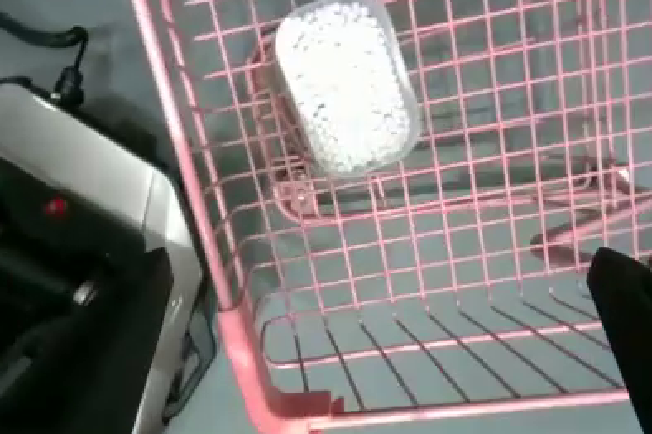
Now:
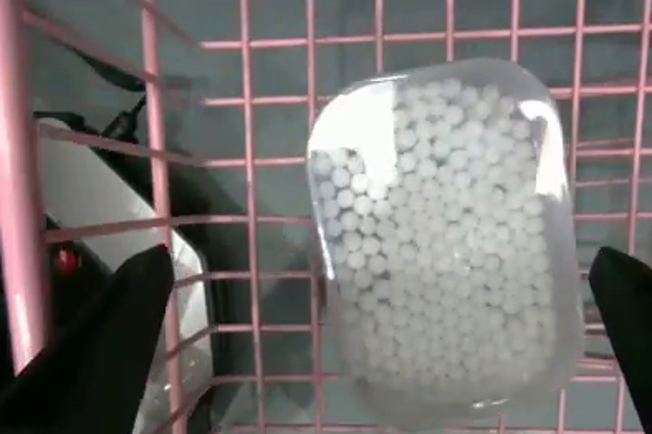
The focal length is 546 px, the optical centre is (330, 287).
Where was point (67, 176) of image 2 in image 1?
[34, 133]
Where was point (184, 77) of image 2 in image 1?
[99, 26]
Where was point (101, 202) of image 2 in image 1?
[71, 150]
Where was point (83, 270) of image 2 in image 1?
[70, 213]
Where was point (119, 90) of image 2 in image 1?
[43, 48]
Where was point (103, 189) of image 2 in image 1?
[70, 138]
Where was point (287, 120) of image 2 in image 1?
[208, 48]
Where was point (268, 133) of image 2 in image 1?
[194, 64]
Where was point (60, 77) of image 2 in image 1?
out of view
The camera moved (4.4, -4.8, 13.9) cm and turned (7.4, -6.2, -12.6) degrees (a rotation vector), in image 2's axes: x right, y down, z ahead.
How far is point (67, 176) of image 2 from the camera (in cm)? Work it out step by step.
Match in image 1: (34, 133)
Lens distortion: small
Corrected for the turn = (34, 133) rotated by (-7.4, 6.2, 12.6) degrees = (144, 162)
Shift in x = 144 - 67 = 77 px
Pixels from centre = 144 - 330 = -186 px
Depth = (focal length · move right - pixels from centre · move ahead) / shift = (546 · 4.4 - (-186) · 13.9) / 77 = (2402.4 - (-2585.4)) / 77 = 4987.8 / 77 = 64.8 cm
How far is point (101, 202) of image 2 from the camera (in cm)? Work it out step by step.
Match in image 1: (71, 150)
Lens distortion: small
Corrected for the turn = (71, 150) rotated by (-7.4, 6.2, 12.6) degrees = (172, 184)
Shift in x = 172 - 101 = 71 px
Pixels from centre = 172 - 330 = -158 px
Depth = (focal length · move right - pixels from centre · move ahead) / shift = (546 · 4.4 - (-158) · 13.9) / 71 = (2402.4 - (-2196.2)) / 71 = 4598.6 / 71 = 64.8 cm
